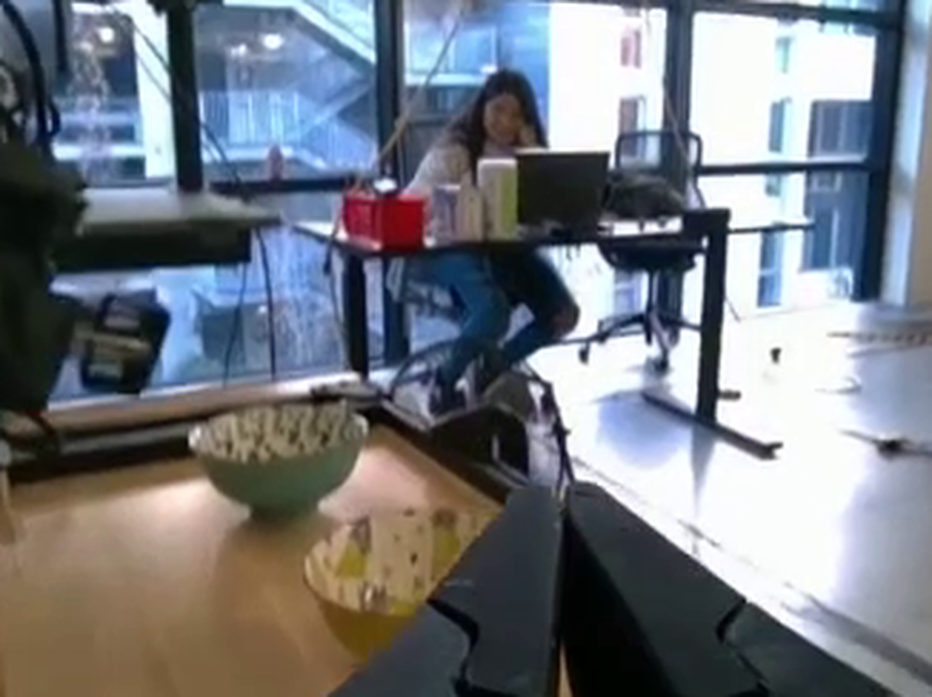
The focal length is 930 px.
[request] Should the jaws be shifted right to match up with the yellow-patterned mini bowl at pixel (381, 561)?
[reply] no
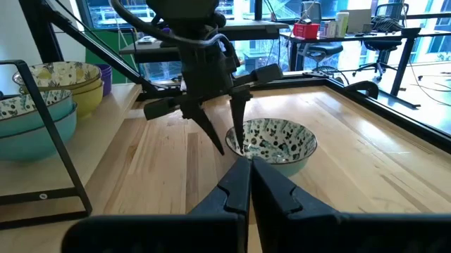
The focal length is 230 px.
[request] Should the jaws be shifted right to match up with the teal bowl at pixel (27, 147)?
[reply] no
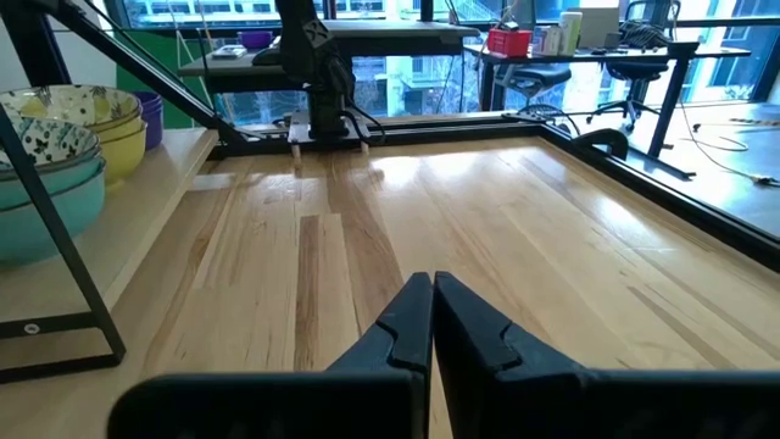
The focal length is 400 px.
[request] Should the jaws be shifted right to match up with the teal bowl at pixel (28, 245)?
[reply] no
